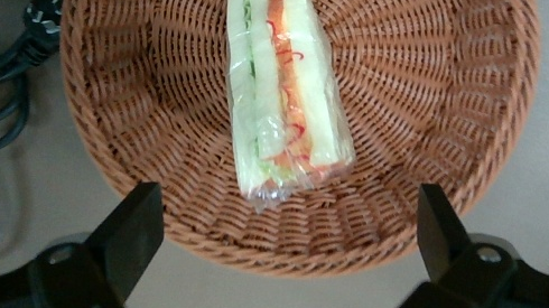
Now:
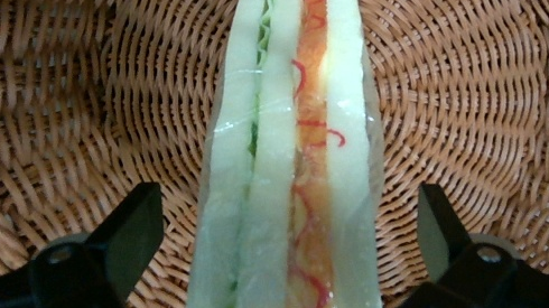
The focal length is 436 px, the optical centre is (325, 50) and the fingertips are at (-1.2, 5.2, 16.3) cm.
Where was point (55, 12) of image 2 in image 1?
[115, 33]
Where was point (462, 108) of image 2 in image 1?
[394, 31]
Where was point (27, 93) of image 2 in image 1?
[111, 87]
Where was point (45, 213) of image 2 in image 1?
[141, 161]
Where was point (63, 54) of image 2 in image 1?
[125, 59]
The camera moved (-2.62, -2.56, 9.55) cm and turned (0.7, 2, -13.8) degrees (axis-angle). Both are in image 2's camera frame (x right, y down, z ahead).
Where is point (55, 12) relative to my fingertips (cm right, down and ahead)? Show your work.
Match in image 1: (115, 33)
Lens distortion: small
Without the rotation = (115, 33) rotated by (-0.7, -2, 13.8) degrees = (106, -14)
Disparity in x = 106 - 55 = 51 px
Pixels from centre = 106 - 325 = -219 px
Depth = (focal length * move right - pixels from centre * move ahead) / disparity = (436 * (-2.62) - (-219) * 9.55) / 51 = (-1142.32 - (-2091.45)) / 51 = 949.13 / 51 = 18.6 cm
Right of the camera = (x - centre x) * depth / focal length = (55 - 325) * 18.6 / 436 = -11.5 cm
Down from the camera = (y - centre y) * depth / focal length = (12 - 50) * 18.6 / 436 = -1.6 cm
From the fingertips = (right, down, depth) - fingertips = (-11.5, -1.6, 18.6) - (-1.2, 5.2, 16.3) = (-10.3, -6.8, 2.3) cm
Between the fingers? no
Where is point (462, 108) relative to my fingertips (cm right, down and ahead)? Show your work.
Match in image 1: (394, 31)
Lens distortion: small
Without the rotation = (394, 31) rotated by (-0.7, -2, 13.8) degrees = (380, 51)
Disparity in x = 380 - 462 = -82 px
Pixels from centre = 380 - 325 = 55 px
Depth = (focal length * move right - pixels from centre * move ahead) / disparity = (436 * (-2.62) - 55 * 9.55) / (-82) = (-1142.32 - 525.25) / (-82) = -1667.57 / (-82) = 20.3 cm
Right of the camera = (x - centre x) * depth / focal length = (462 - 325) * 20.3 / 436 = 6.4 cm
Down from the camera = (y - centre y) * depth / focal length = (108 - 50) * 20.3 / 436 = 2.7 cm
From the fingertips = (right, down, depth) - fingertips = (6.4, 2.7, 20.3) - (-1.2, 5.2, 16.3) = (7.6, -2.5, 4.0) cm
Between the fingers? no
